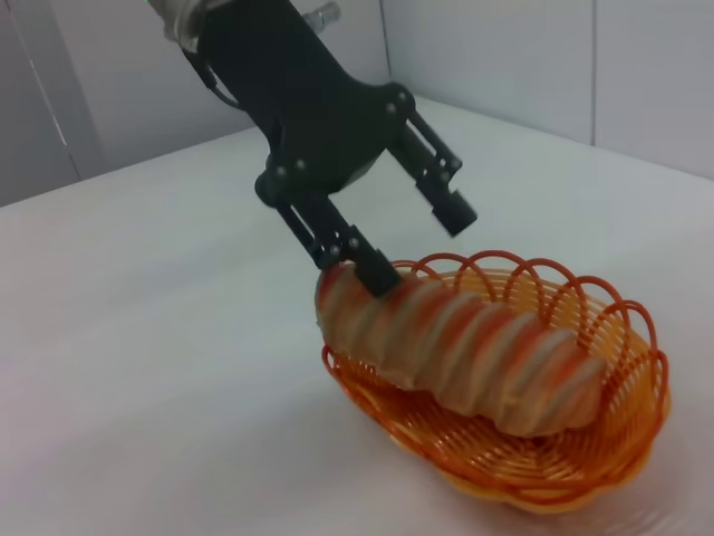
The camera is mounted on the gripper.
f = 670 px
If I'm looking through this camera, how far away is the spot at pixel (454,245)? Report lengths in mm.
533 millimetres
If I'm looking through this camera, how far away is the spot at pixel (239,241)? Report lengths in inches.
24.1 inches
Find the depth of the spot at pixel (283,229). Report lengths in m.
0.620 metres
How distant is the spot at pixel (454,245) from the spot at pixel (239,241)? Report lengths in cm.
20.1 centimetres
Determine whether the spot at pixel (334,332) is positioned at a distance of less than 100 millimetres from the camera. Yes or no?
No
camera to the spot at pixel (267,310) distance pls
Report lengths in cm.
49.5 centimetres
